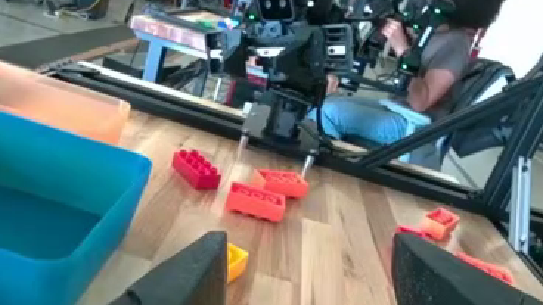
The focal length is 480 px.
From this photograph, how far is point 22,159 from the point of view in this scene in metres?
0.43

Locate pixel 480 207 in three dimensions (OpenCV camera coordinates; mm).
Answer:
(336, 88, 761)

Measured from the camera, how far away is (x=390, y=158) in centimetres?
76.1

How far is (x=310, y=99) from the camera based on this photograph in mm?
734

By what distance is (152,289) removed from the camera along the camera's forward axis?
0.248ft

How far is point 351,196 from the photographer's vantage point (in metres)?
0.68

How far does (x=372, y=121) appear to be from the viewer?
201.0 centimetres

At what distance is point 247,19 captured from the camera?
23.89 inches

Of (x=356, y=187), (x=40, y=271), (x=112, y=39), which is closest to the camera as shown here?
(x=40, y=271)

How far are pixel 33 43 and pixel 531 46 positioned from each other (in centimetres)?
402.6

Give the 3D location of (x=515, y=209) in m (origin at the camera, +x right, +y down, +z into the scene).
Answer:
(0.363, 0.086, 0.701)

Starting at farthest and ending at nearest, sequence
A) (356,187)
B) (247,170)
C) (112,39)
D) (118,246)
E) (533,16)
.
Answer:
(112,39), (533,16), (356,187), (247,170), (118,246)

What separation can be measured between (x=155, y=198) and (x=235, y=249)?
0.450 feet

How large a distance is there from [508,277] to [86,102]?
21.93 inches

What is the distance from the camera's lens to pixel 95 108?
0.58 metres

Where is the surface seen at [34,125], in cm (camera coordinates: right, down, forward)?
(-20.9, -2.3, 42.3)

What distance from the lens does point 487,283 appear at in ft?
0.25

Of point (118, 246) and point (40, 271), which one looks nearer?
point (40, 271)

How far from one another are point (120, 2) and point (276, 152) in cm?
474.6

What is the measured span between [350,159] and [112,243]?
1.562 feet

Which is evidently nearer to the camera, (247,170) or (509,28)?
(247,170)

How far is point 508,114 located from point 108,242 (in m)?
0.65

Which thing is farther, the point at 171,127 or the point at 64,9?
the point at 64,9
